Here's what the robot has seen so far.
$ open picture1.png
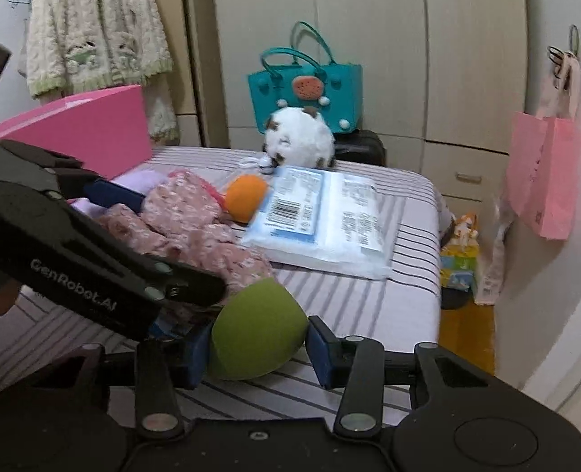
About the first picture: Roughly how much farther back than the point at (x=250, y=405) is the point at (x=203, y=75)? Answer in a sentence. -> How much farther the point at (x=203, y=75) is than the point at (x=250, y=405) from the camera: 110.5 centimetres.
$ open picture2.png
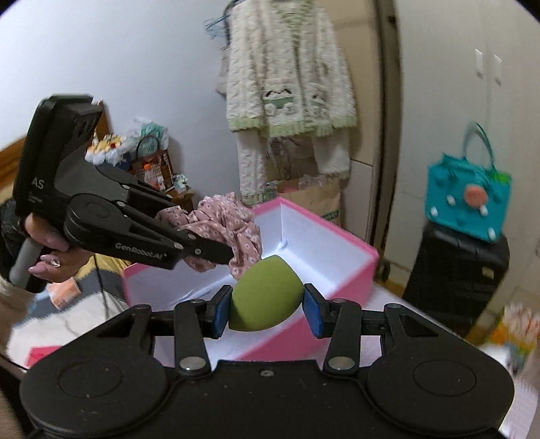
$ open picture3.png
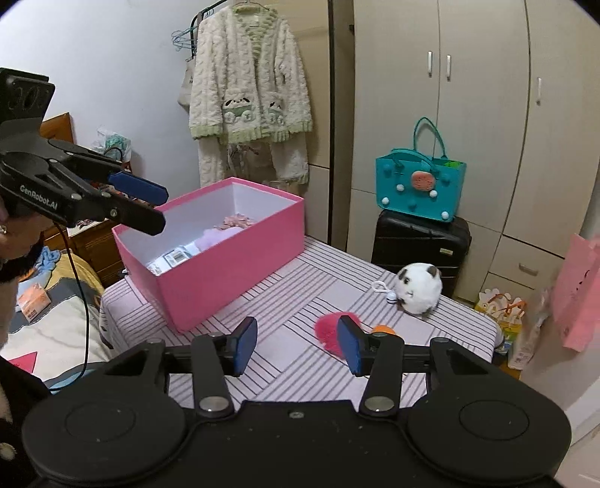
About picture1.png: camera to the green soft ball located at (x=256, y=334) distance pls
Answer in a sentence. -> The green soft ball located at (x=256, y=334) has a depth from the camera of 12.2 centimetres.
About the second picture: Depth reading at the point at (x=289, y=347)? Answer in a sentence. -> The point at (x=289, y=347) is at a depth of 24.8 centimetres.
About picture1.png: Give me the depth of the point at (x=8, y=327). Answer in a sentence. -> Judging by eye, the point at (x=8, y=327) is 16.5 centimetres from the camera.
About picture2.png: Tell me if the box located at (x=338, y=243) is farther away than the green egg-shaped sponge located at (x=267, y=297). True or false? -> True.
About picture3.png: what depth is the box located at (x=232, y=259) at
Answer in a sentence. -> Judging by eye, the box located at (x=232, y=259) is 39.4 centimetres from the camera.
